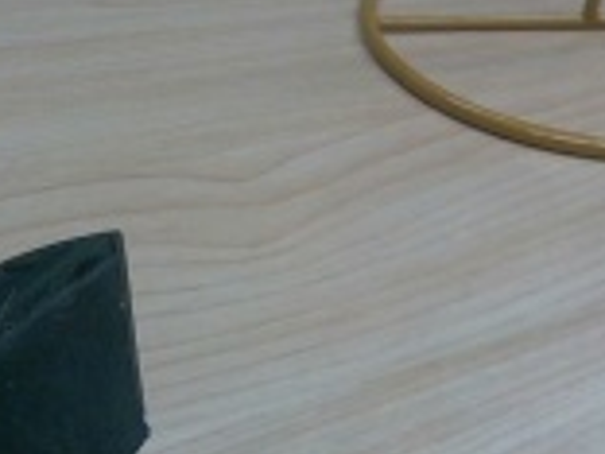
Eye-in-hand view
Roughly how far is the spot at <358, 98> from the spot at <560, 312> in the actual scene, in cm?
10.0

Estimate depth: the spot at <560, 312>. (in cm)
18.4

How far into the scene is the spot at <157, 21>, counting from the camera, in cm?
29.2

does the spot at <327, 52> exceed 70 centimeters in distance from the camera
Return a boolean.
false

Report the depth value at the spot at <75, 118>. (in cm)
24.9

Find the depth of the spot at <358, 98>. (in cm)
25.4

